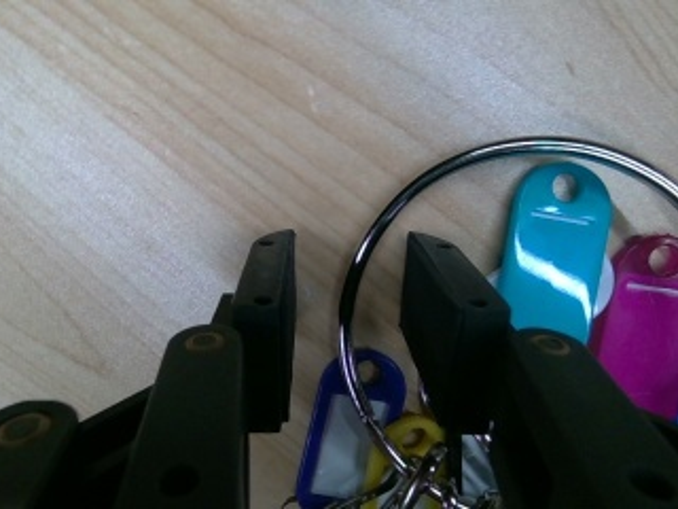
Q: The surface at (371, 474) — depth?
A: 11.3 centimetres.
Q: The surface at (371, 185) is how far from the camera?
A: 10.7 centimetres.
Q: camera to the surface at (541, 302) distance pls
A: 10.6 centimetres.
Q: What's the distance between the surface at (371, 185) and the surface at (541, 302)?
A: 4.6 centimetres.
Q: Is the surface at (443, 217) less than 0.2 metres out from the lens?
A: Yes.
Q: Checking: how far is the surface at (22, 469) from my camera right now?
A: 4.9 centimetres.
